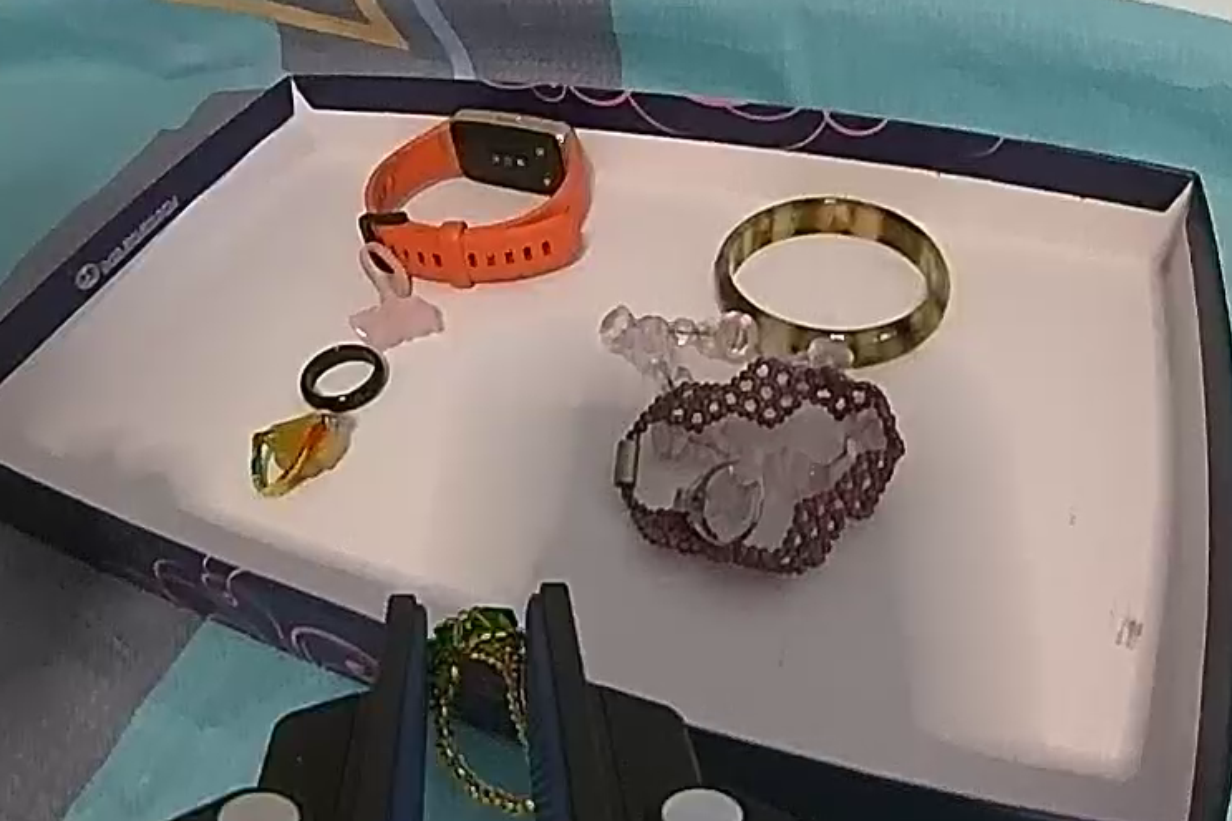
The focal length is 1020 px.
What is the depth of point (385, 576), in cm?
21.5
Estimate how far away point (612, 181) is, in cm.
30.2
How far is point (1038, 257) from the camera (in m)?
0.246
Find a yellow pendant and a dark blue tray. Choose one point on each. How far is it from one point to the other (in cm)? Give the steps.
Yellow pendant: pixel (299, 456), depth ≈ 23.4 cm
Dark blue tray: pixel (1211, 556), depth ≈ 15.2 cm
Difference across the image ≈ 18.0 cm
Depth difference = 23.4 - 15.2 = 8.2 cm
Straight-line distance = √(difference across the image² + depth difference²) = √(18.0² + 8.2²) = 19.8 cm
